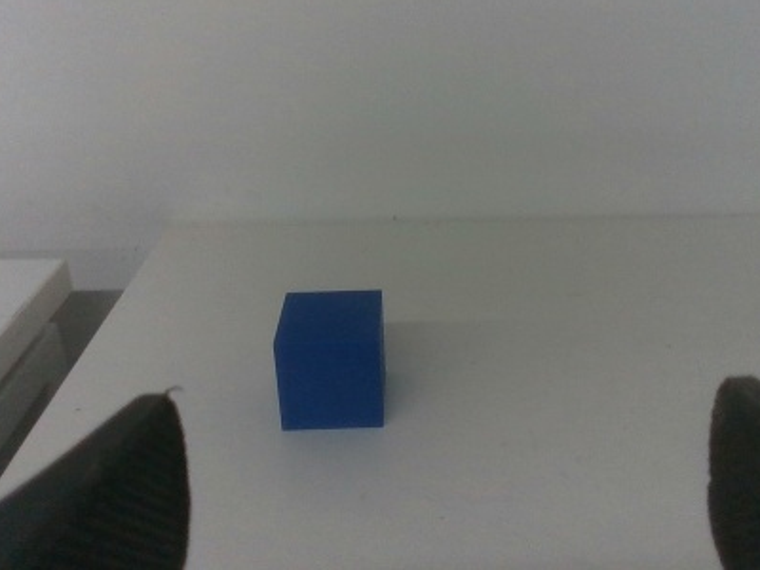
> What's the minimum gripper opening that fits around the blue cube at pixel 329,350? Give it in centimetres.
Around 5.0 cm
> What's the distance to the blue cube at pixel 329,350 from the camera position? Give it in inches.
Around 15.9 in
